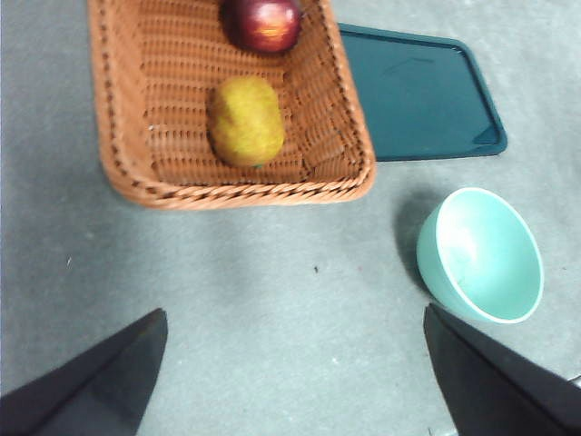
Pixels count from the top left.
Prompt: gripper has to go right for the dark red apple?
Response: no

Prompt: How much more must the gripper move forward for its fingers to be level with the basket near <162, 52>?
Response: 26.5cm

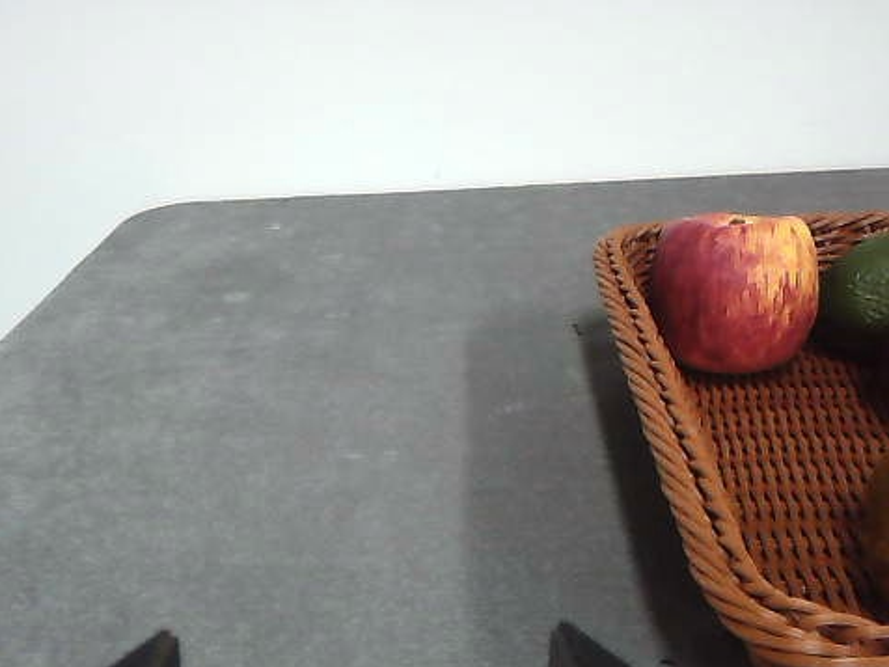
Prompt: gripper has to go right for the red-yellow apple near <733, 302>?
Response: yes

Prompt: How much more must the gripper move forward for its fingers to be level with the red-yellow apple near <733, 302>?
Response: 24.9cm

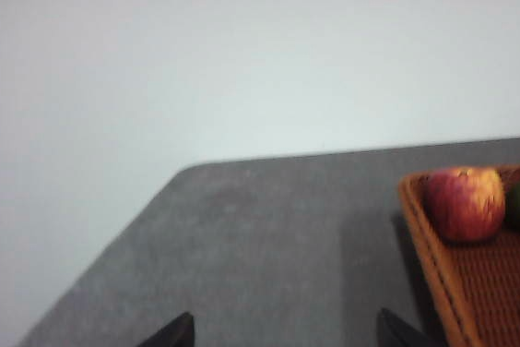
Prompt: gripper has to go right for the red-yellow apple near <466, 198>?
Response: yes

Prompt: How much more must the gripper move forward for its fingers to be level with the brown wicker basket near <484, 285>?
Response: 20.1cm

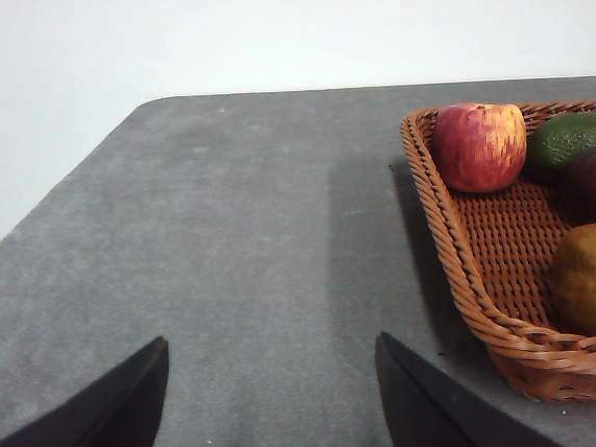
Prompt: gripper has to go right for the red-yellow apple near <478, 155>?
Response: yes

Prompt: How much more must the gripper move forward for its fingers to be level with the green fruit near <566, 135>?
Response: 26.3cm

